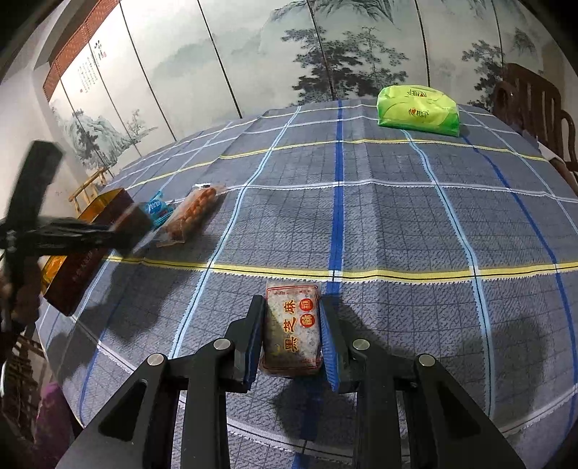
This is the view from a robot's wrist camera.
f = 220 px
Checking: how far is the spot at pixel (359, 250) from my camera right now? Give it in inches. 6 in.
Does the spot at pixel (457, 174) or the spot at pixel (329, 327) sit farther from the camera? The spot at pixel (457, 174).
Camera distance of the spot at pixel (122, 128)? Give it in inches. 46 in.
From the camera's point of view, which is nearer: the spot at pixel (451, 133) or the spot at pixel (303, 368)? The spot at pixel (303, 368).
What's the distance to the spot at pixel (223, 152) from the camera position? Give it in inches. 15 in.
